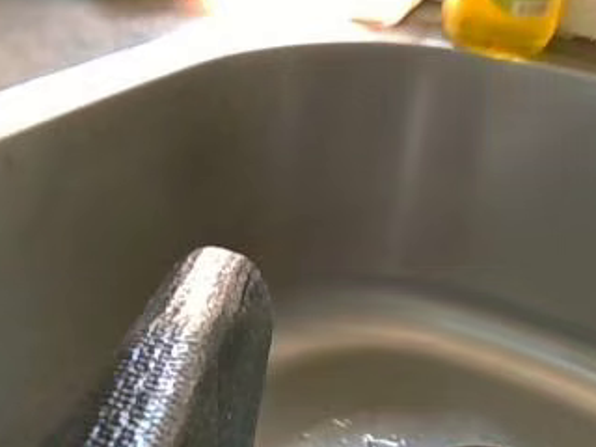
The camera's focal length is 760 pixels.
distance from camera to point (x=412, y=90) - 0.43m.
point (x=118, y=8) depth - 0.44m.
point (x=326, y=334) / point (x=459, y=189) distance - 0.13m.
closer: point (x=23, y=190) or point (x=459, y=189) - Point (x=23, y=190).
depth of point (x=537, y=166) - 0.43m.
